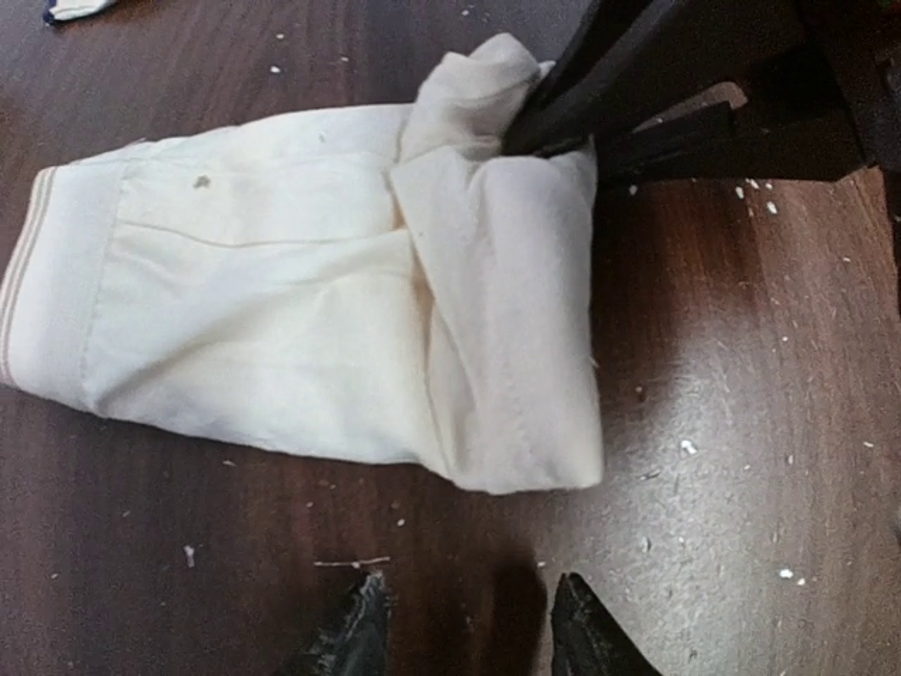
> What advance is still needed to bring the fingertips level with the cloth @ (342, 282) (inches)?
1.3
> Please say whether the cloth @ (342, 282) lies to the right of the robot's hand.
no
